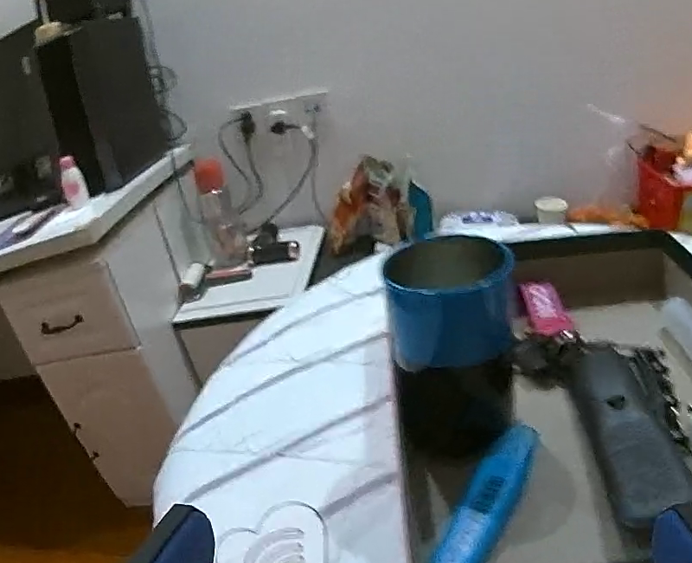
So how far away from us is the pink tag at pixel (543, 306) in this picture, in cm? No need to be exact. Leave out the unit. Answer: 37
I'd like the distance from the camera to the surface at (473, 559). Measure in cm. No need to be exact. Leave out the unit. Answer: 22
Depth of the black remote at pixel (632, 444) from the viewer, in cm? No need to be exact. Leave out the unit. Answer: 24
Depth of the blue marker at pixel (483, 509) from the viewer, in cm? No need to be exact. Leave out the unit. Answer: 23
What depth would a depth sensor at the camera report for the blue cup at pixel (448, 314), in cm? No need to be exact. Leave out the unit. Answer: 25
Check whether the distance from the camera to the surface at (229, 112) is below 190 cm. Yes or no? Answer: yes
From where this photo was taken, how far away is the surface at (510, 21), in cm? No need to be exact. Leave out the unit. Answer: 107
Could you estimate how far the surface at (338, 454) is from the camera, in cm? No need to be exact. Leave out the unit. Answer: 31
